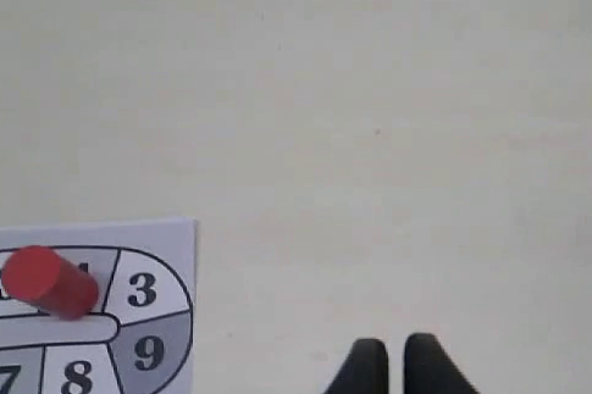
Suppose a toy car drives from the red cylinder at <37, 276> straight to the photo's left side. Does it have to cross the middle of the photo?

no

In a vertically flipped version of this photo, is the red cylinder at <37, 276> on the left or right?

left

